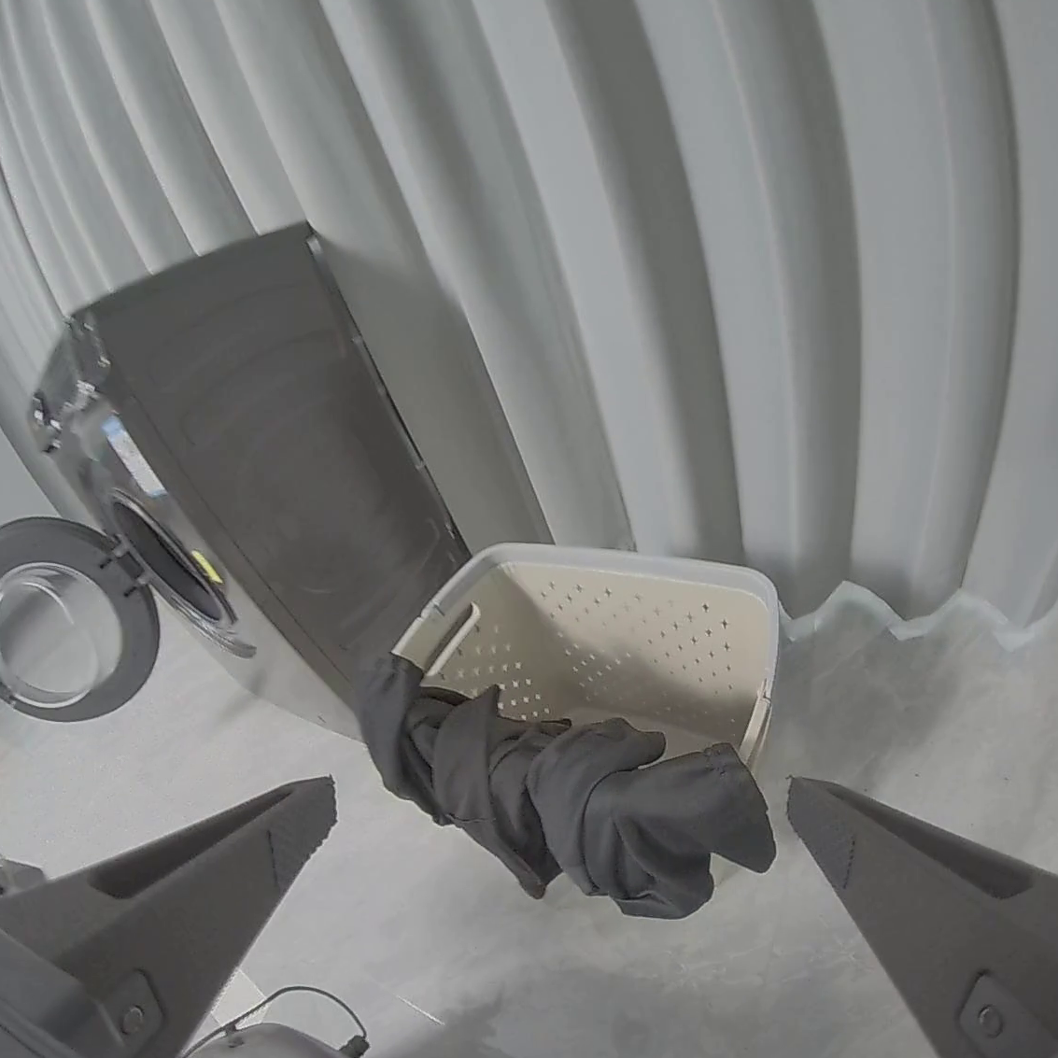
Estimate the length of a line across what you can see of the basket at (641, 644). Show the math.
Actual span: about 41.0 cm
Endpoints: (433, 602), (774, 671)
Span in pixels = sqrt((774 - 433)^2 + (671 - 602)^2) = 348 px
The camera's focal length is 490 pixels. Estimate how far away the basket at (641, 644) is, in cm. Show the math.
Distance = focal length * actual span / span in pixels = 490 * 41.0 / 348 = 57.7 cm
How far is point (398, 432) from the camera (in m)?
0.829
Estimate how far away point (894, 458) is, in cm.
57.9
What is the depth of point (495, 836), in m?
0.389
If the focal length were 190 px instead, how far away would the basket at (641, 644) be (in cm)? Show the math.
Distance = focal length * actual span / span in pixels = 190 * 41.0 / 348 = 22.4 cm
